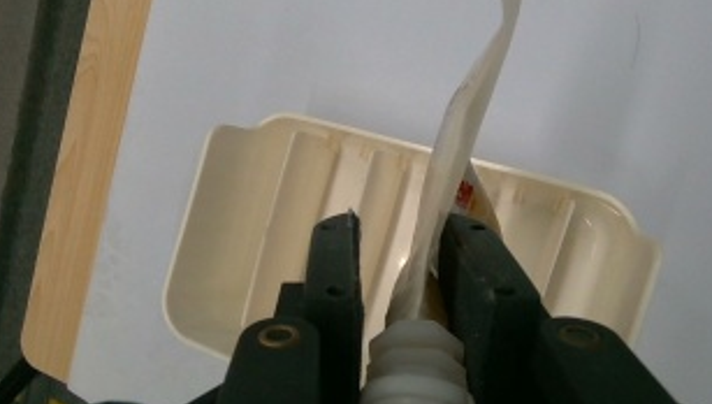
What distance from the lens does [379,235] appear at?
322 mm

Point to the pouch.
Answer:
(439, 198)

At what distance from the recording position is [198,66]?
0.390m

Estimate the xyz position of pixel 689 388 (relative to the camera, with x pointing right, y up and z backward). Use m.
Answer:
(0.188, -0.105, -0.280)

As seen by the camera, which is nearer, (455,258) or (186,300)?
(455,258)

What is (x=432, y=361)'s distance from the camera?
0.081m

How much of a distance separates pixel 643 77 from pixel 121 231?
0.388 metres

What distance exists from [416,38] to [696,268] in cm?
21.7

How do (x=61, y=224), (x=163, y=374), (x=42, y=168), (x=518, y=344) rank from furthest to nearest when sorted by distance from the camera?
(x=42, y=168)
(x=61, y=224)
(x=163, y=374)
(x=518, y=344)

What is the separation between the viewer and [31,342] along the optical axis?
0.458 metres

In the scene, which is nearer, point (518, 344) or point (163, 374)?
point (518, 344)

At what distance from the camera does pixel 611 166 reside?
0.981ft

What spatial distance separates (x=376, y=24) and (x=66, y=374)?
0.400 metres

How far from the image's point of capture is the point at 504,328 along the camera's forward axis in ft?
0.248

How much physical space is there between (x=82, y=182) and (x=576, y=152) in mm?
403

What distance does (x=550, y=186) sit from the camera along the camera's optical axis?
0.268 meters

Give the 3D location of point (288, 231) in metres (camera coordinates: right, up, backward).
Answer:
(-0.042, -0.018, -0.316)

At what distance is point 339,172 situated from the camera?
13.63 inches
